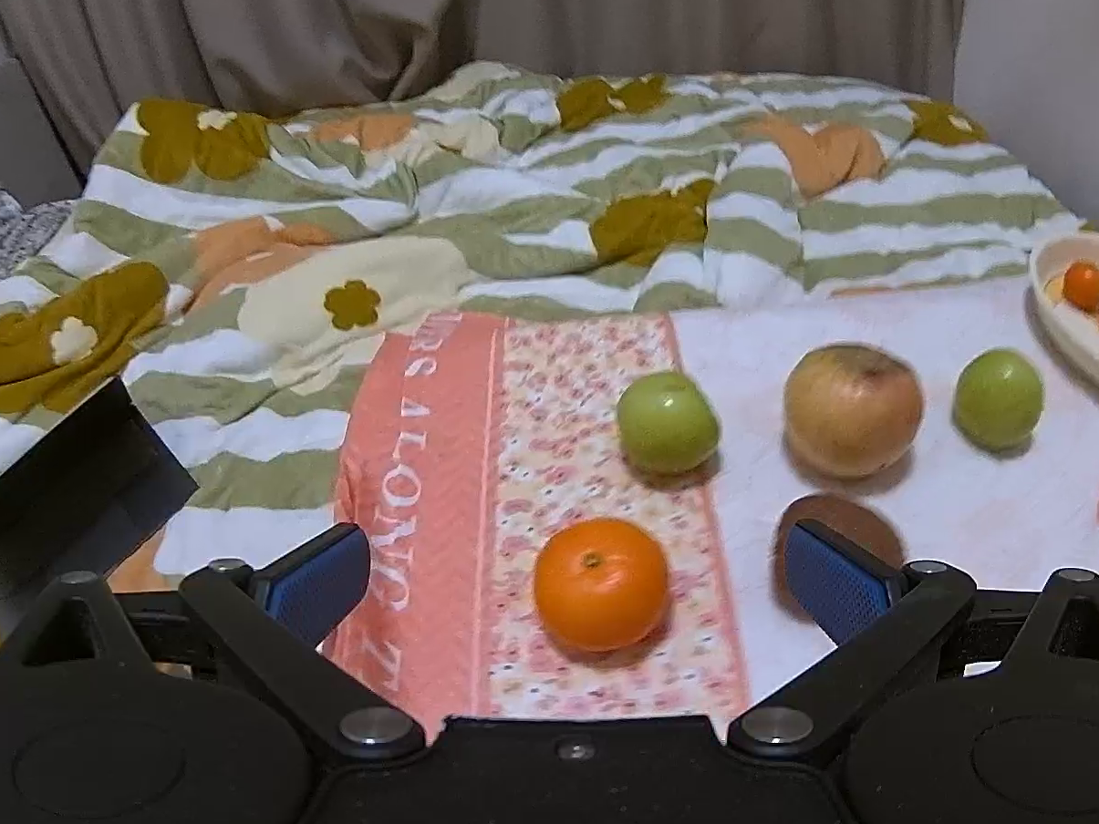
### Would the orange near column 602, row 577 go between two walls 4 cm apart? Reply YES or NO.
NO.

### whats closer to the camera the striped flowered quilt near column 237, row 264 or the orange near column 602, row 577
The orange.

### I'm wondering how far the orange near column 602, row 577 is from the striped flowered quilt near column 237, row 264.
76.1 cm.

